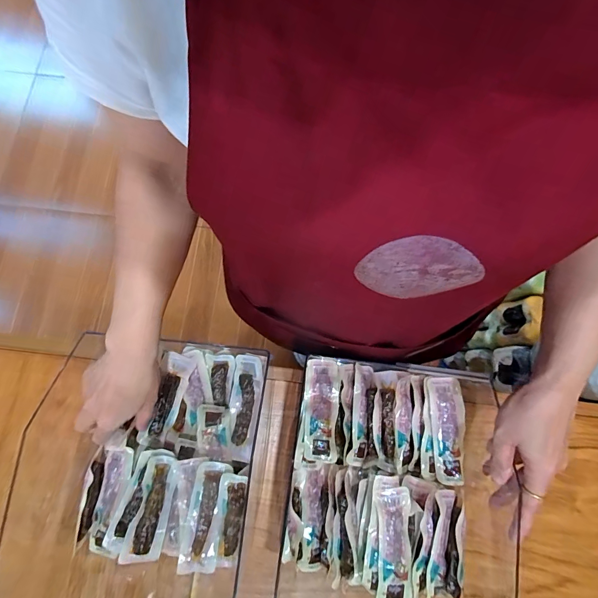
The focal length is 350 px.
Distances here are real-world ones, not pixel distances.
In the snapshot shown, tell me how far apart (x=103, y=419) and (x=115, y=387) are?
3.9 cm

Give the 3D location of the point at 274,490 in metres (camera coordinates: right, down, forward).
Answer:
(-0.031, 0.256, 0.468)

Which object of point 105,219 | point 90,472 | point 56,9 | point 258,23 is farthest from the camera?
point 105,219

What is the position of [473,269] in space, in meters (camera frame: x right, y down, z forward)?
(0.101, -0.017, 0.201)

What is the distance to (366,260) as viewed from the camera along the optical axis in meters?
0.209

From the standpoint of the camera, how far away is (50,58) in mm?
1543

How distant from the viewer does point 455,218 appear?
0.591 feet

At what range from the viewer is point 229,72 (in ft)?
0.520

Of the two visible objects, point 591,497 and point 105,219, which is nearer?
point 591,497

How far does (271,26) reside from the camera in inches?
5.62

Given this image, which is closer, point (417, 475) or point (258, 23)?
point (258, 23)

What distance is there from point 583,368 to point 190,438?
1.411 ft

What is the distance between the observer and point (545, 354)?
0.315 metres

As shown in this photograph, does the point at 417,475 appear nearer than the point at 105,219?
Yes

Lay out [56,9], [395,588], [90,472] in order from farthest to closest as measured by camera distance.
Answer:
1. [90,472]
2. [395,588]
3. [56,9]

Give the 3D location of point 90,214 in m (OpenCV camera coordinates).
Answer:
(-0.777, -0.315, 1.349)

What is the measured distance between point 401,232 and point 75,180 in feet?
5.088

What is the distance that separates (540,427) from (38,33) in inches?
91.75

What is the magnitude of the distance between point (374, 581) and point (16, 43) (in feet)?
7.594

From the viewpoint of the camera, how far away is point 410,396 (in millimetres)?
452

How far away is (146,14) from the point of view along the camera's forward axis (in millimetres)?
155

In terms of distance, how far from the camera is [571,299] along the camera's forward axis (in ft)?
1.017

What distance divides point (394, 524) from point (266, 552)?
0.609 feet
